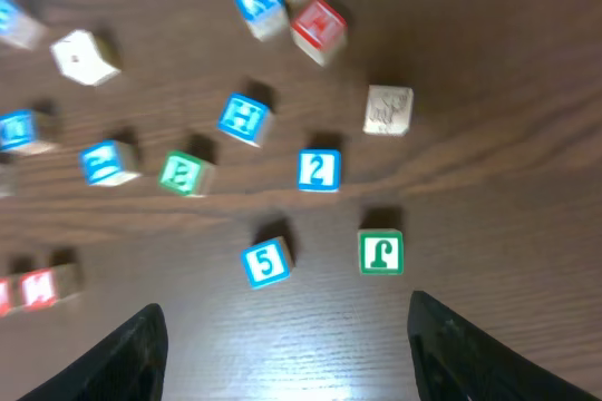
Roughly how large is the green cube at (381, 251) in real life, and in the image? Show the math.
Real size ≈ 3.2 cm
Edges: (381, 230), (381, 274)
Size in pixels = 274 - 230 = 44 px
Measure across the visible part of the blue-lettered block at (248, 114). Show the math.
Real size ≈ 3.0 cm
Edges: (237, 137), (255, 101)
Size in pixels = sqrt((255 - 237)^2 + (137 - 101)^2) = 40 px
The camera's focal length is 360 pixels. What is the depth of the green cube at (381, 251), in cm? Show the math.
Distance = focal length * real size / size in pixels = 360 * 3.2 / 44 = 26.2 cm
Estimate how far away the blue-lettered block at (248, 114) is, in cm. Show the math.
Distance = focal length * real size / size in pixels = 360 * 3.0 / 40 = 27.0 cm
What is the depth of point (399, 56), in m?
0.29
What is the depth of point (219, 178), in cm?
31.0
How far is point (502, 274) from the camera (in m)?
0.27
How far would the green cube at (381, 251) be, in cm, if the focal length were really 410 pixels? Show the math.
Distance = focal length * real size / size in pixels = 410 * 3.2 / 44 = 29.8 cm
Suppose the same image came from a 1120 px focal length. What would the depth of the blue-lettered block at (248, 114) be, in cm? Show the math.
Distance = focal length * real size / size in pixels = 1120 * 3.0 / 40 = 84.0 cm
